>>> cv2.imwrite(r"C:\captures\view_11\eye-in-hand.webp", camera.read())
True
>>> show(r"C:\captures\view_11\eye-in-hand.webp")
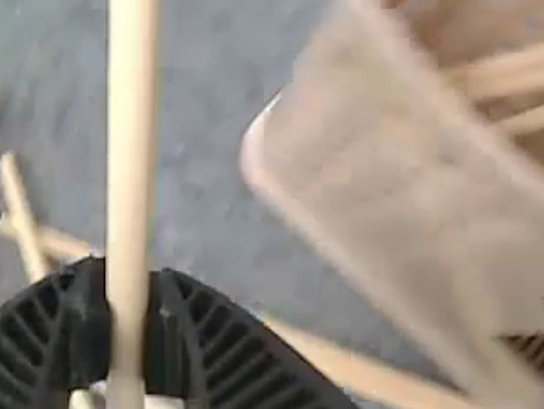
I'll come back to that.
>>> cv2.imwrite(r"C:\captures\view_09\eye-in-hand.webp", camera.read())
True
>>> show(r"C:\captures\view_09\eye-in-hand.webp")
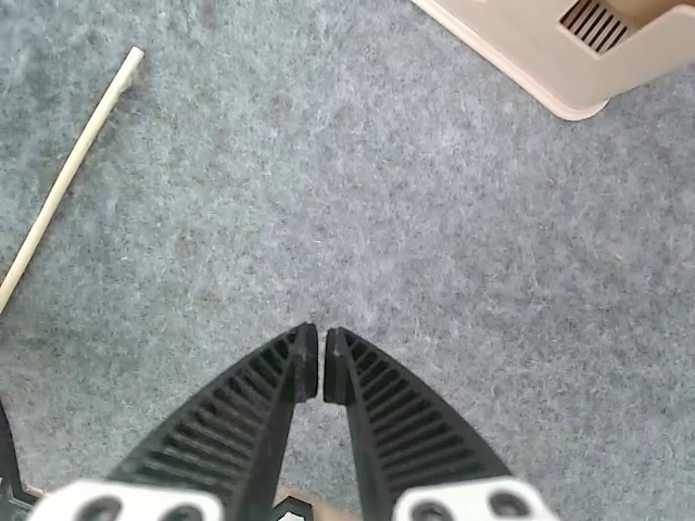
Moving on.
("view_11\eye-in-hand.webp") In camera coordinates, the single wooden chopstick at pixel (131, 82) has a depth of 11.0 centimetres.
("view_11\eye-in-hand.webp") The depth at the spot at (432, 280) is 25.4 centimetres.
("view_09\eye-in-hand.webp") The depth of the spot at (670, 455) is 26.4 centimetres.
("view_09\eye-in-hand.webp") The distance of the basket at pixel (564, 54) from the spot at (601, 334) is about 14.2 centimetres.
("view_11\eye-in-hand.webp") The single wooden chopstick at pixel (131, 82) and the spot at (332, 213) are 17.3 centimetres apart.
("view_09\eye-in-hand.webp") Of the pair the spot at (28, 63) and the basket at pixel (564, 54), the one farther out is the spot at (28, 63).
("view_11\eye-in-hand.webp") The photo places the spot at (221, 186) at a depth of 30.2 centimetres.
